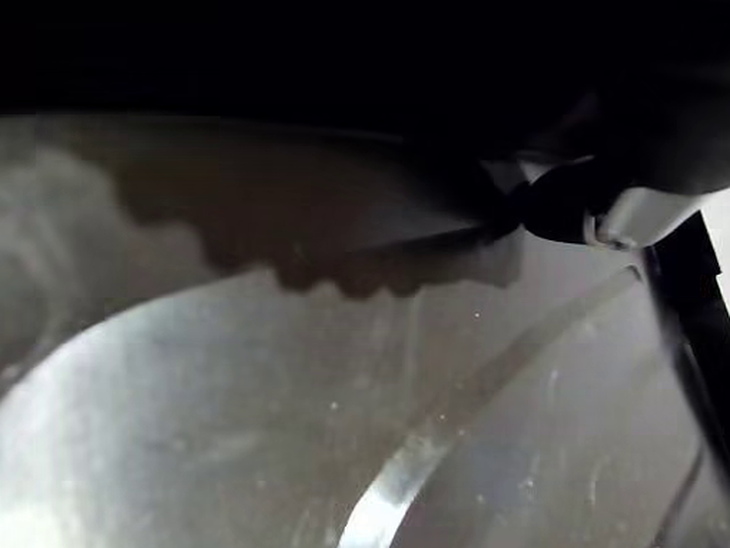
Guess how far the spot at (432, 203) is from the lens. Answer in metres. 0.090 metres.
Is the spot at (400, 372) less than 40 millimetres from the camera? Nope.
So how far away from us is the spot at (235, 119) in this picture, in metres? It's 0.072 metres away.
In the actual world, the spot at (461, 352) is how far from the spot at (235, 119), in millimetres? 59 millimetres or so.
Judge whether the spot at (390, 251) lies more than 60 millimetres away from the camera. Yep.
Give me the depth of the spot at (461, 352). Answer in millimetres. Approximately 86 millimetres.
